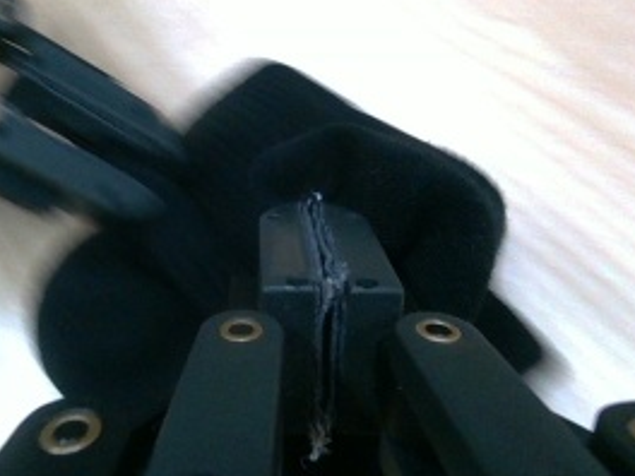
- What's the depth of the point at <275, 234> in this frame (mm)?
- 89 mm.
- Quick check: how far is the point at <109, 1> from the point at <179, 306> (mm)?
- 123 mm.
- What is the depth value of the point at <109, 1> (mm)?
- 170 mm.
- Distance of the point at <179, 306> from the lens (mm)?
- 106 mm.
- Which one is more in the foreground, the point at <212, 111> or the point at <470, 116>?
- The point at <212, 111>.
